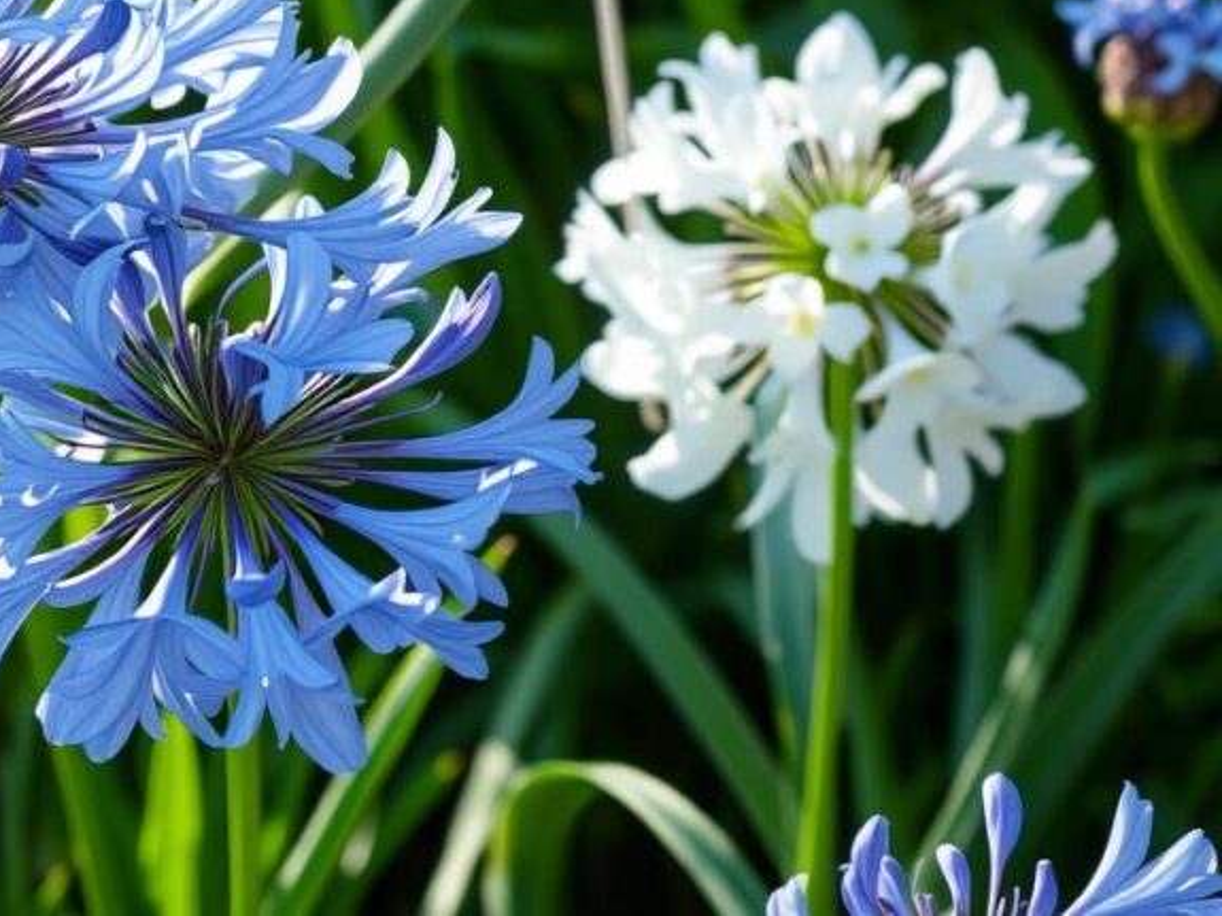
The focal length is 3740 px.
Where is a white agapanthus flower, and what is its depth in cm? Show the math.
Pixel: (834, 275)
Edges: (568, 245), (1080, 309)
Size in pixels = √((1080 − 568)² + (309 − 245)²) = 516 px
Actual size ≈ 15.5 cm
Distance from the camera = focal length × actual size / size in pixels = 3740 × 15.5 / 516 = 112.3 cm
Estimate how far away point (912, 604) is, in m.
1.600
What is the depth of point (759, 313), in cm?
108.8
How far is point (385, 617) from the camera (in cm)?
83.5
